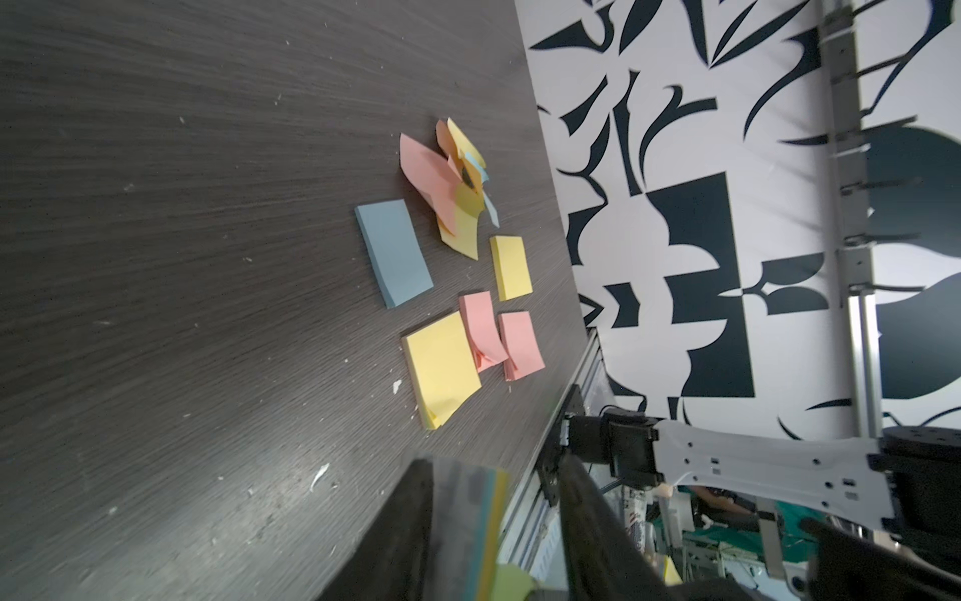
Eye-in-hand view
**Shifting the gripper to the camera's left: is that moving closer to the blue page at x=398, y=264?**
yes

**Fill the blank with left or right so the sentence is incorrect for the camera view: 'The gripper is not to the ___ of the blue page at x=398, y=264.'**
right

